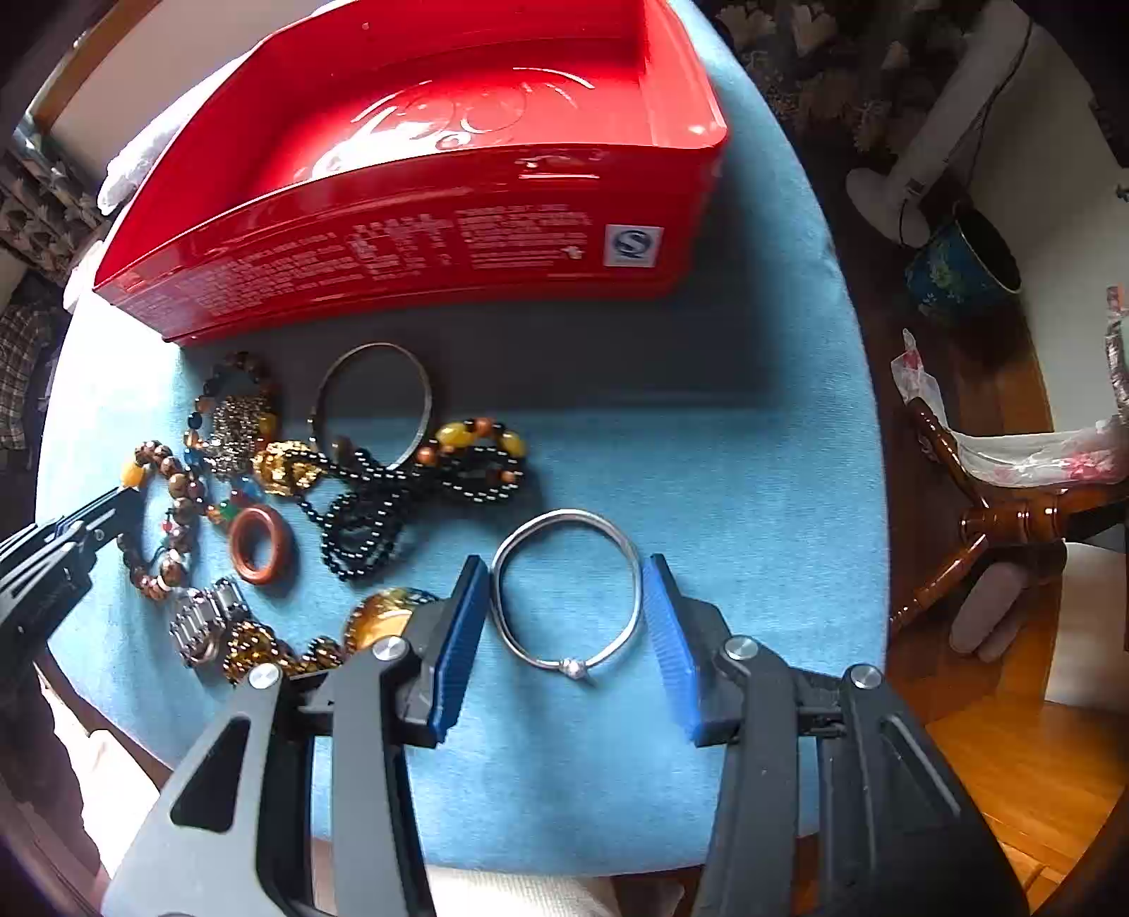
Q: In the displayed image, does the blue cushion near (x=711, y=415) lie down or up relative to the jewelry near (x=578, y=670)?
A: up
Q: Hey, can you tell me if the jewelry is wider than 0.03 metres? Write 1 for yes and 0 for no.
A: 1
